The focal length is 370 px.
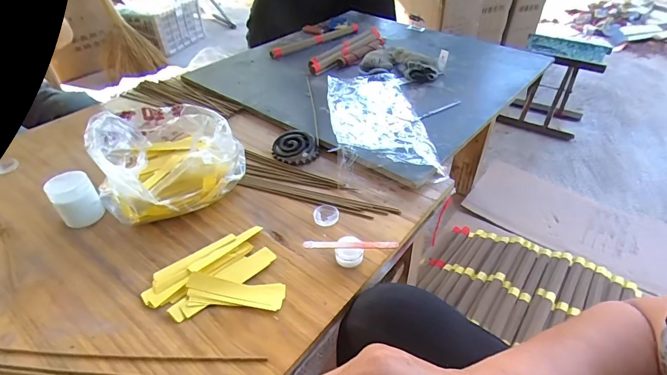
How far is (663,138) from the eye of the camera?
144.1 centimetres

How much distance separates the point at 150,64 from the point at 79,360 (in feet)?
6.444

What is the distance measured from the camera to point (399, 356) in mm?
170

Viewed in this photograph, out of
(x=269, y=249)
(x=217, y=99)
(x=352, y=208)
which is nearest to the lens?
(x=269, y=249)

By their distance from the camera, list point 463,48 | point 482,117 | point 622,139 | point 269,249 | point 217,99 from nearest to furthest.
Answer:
1. point 269,249
2. point 482,117
3. point 217,99
4. point 463,48
5. point 622,139

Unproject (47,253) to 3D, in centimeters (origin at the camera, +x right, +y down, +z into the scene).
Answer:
(-39.5, 9.2, 50.6)

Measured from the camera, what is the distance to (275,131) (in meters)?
0.738

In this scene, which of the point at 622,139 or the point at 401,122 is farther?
the point at 622,139

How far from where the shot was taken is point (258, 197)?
1.921 ft

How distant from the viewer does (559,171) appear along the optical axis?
4.197ft

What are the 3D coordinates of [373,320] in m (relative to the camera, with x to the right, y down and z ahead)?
(0.044, 0.147, 0.404)

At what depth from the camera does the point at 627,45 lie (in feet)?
6.908

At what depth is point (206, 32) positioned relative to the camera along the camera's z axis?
100.81 inches

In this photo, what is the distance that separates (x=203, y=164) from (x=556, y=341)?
0.472m

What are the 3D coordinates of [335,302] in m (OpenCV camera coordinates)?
(0.002, 0.139, 0.443)

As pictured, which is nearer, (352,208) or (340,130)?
(352,208)

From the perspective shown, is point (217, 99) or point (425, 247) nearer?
point (217, 99)

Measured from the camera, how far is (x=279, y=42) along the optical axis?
113.3cm

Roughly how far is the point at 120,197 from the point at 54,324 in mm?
186

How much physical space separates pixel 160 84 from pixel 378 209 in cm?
67.6

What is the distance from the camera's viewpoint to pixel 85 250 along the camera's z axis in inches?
20.21

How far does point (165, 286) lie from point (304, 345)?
0.626 ft

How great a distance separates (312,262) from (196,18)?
2526 millimetres
